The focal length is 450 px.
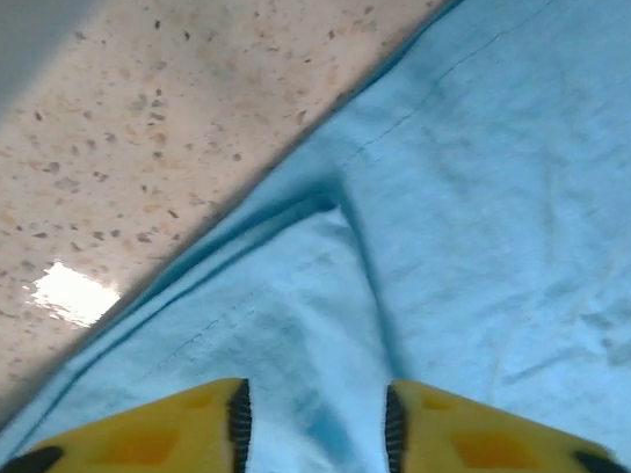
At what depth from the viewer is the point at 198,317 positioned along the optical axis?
0.497 feet

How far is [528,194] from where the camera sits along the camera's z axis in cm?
16.3

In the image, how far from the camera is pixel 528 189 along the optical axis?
0.162 m

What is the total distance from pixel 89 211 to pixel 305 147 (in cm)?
6.3

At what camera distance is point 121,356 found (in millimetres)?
151

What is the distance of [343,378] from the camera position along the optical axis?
0.184 m

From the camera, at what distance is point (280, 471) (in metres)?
0.203

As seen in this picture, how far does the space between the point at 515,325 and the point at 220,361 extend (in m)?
0.126

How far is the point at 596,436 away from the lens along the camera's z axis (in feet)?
0.870

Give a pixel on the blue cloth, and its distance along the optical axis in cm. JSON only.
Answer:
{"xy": [484, 190], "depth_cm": 15.7}

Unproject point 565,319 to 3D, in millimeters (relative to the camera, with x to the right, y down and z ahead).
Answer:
(113, 37, 203)

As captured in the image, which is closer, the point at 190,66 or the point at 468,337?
the point at 190,66

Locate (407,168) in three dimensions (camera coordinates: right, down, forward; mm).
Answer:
(29, -22, 145)

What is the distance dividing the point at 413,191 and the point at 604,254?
0.100 meters

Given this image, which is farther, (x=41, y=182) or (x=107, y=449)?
(x=41, y=182)

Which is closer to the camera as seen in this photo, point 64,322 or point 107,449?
point 107,449

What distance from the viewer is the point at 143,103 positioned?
115mm

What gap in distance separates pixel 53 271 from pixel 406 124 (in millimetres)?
113
